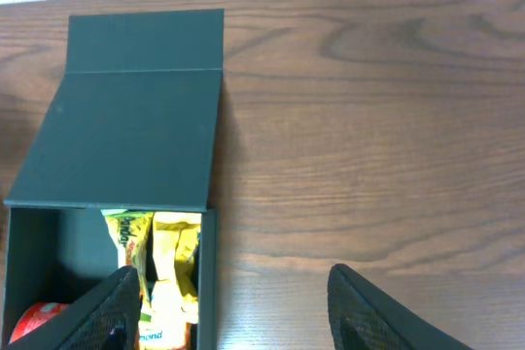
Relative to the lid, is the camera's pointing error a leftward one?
No
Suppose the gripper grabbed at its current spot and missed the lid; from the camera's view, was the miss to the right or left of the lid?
Right
